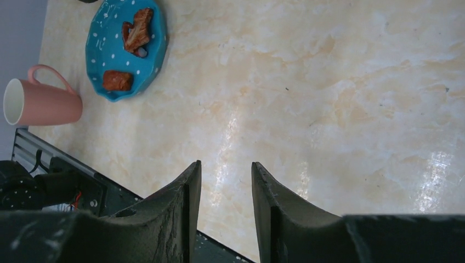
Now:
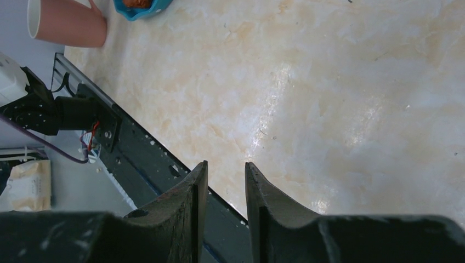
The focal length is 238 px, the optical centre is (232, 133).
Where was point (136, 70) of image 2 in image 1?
[119, 141]
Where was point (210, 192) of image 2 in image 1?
[205, 238]
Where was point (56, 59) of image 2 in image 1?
[17, 135]
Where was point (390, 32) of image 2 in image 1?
[314, 108]
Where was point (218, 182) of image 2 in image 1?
[212, 228]
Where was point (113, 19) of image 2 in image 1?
[89, 97]
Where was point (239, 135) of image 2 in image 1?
[224, 186]
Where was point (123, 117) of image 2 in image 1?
[108, 185]
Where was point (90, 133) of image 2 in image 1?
[72, 206]
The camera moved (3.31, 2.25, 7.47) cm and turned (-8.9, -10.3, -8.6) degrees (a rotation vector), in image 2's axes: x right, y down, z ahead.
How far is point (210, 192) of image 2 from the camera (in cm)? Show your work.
In image 1: (205, 238)
Lens distortion: small
Without the rotation = (205, 238) rotated by (8.9, 10.3, 8.6) degrees = (236, 194)
Parallax in x = 236 − 210 = 26 px
Pixels from centre = 236 − 232 = 4 px
Depth = (focal length × move right − pixels from centre × move ahead) ÷ parallax = (238 × 3.31 − 4 × 7.47) ÷ 26 = (787.78 − 29.88) ÷ 26 = 757.9 ÷ 26 = 29.1 cm
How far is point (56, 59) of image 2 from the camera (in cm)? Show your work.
In image 1: (17, 135)
Lens distortion: small
Without the rotation = (17, 135) rotated by (8.9, 10.3, 8.6) degrees = (86, 74)
Parallax in x = 86 − 56 = 30 px
Pixels from centre = 86 − 232 = -146 px
Depth = (focal length × move right − pixels from centre × move ahead) ÷ parallax = (238 × 3.31 − (-146) × 7.47) ÷ 30 = (787.78 − (-1090.62)) ÷ 30 = 1878.4 ÷ 30 = 62.6 cm
